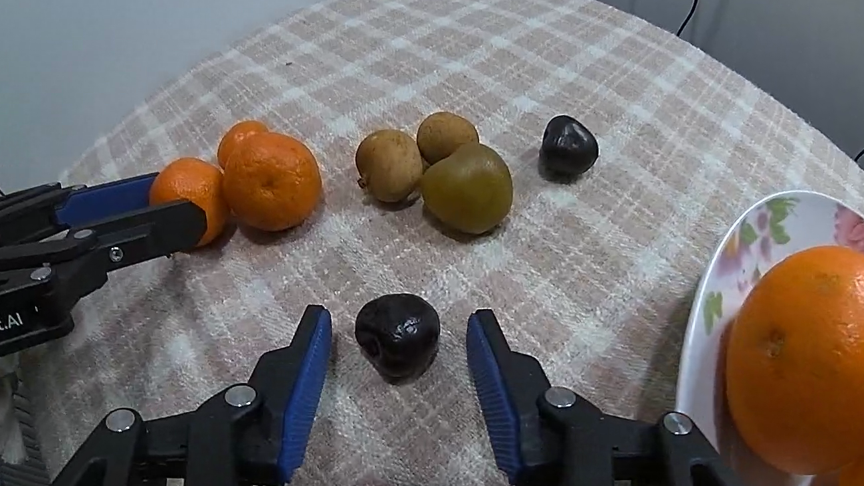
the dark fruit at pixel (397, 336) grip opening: 2.6cm.
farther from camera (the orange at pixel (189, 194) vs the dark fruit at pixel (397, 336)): The orange.
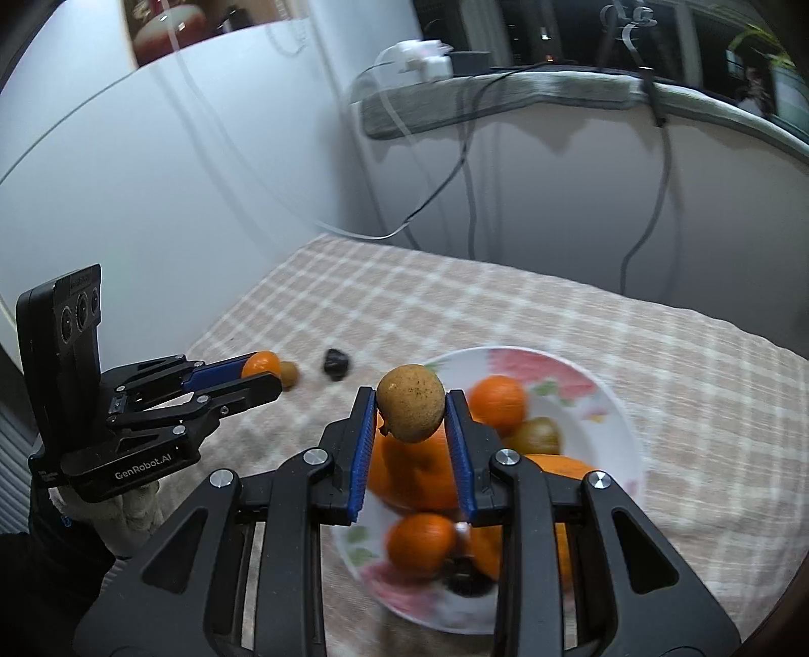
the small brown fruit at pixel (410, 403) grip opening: 2.4cm.
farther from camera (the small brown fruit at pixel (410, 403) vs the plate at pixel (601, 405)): The plate.
